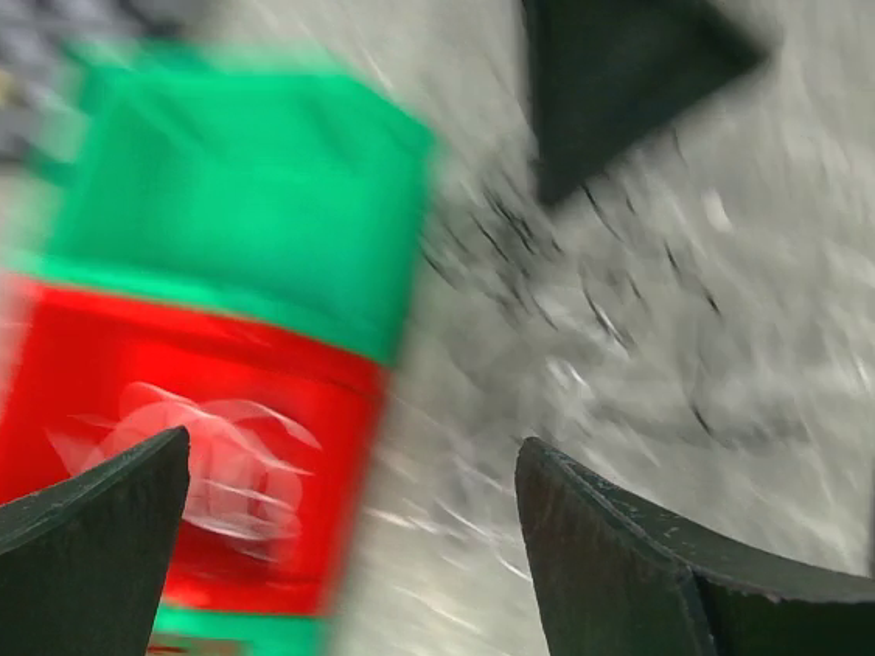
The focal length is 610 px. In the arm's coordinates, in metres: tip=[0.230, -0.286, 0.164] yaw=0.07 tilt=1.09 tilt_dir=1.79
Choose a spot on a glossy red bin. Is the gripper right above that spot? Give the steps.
Glossy red bin: pixel (278, 408)
Spot straight below the gripper: (450, 472)
Gap right in the picture ~ -0.090 m
Gap up in the picture ~ 0.033 m
Picture right, in the arm's axes = (cos(yaw), sin(yaw)) = (cos(0.07), sin(0.07)) = (0.998, 0.070)
Picture up, in the arm's axes = (-sin(yaw), cos(yaw)) = (-0.070, 0.998)
Move = gap right * picture right + gap up * picture up = -0.090 * (0.998, 0.070) + 0.033 * (-0.070, 0.998) = (-0.092, 0.027) m
New position = tip + move = (0.230, -0.286) + (-0.092, 0.027) = (0.138, -0.259) m
Distance to move = sqrt((-0.092)**2 + 0.027**2) = 0.096 m
Lined up (within 0.02 m)? 0.096 >= 0.02, so no
